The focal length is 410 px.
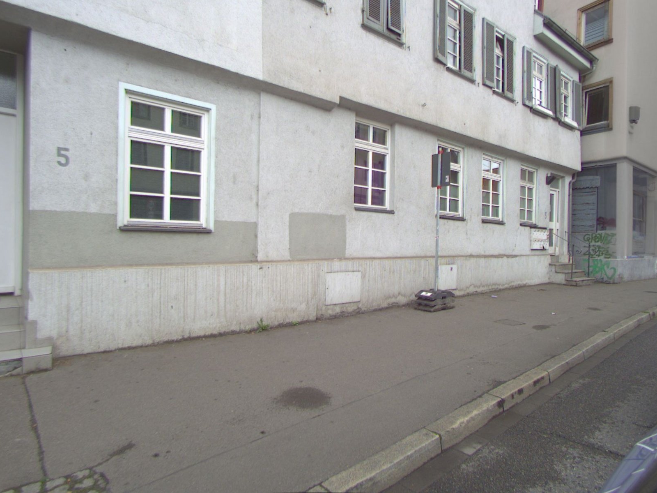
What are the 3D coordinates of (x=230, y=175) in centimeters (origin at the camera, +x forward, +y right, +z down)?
(575, -138, -97)

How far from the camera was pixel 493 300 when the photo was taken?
8.92 m

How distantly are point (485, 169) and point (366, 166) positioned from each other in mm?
4308

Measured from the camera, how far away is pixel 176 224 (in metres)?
5.33

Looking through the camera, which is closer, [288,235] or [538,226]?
[288,235]

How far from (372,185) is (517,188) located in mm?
5667

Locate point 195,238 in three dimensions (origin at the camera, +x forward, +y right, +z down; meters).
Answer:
(5.43, -1.78, -0.10)

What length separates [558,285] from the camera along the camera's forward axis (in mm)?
11743

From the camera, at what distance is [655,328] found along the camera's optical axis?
711 centimetres

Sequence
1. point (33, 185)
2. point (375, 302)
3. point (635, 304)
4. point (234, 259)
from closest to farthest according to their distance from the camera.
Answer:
1. point (33, 185)
2. point (234, 259)
3. point (375, 302)
4. point (635, 304)

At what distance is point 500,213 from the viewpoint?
36.1 ft

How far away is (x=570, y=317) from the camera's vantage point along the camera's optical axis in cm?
727

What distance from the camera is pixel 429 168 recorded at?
8.71 m

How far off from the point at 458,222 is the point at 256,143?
5458mm

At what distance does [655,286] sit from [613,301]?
4.68 meters

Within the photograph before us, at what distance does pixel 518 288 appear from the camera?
10835 mm

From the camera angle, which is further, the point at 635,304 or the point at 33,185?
the point at 635,304

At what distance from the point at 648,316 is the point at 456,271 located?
3.59 meters

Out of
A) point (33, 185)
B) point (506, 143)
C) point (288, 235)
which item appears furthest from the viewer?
point (506, 143)

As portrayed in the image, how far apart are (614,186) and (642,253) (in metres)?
2.83

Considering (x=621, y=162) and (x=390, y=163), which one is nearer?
(x=390, y=163)

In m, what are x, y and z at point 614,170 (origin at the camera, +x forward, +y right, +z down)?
(13.43, 9.34, -2.39)

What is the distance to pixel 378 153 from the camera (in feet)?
26.8
